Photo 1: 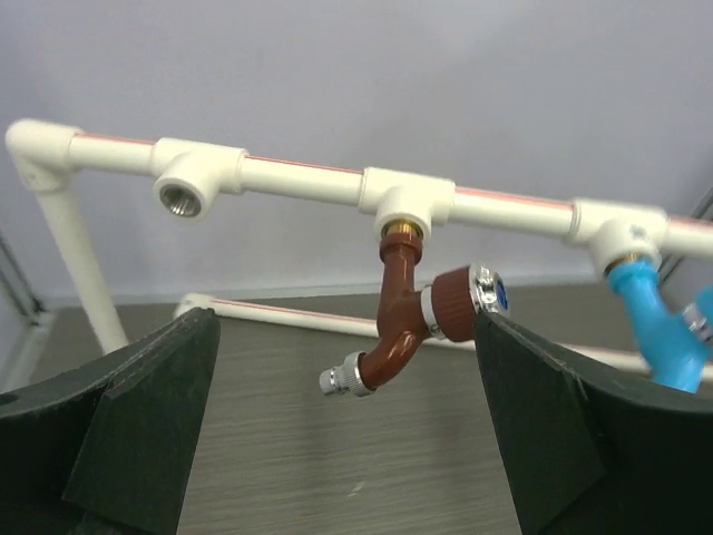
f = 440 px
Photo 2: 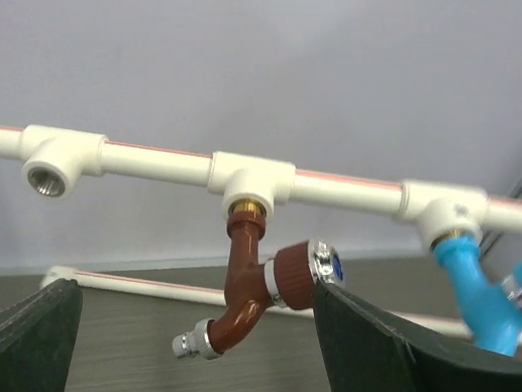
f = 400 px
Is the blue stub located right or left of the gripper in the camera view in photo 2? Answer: right
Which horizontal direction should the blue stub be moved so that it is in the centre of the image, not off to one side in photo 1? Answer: left
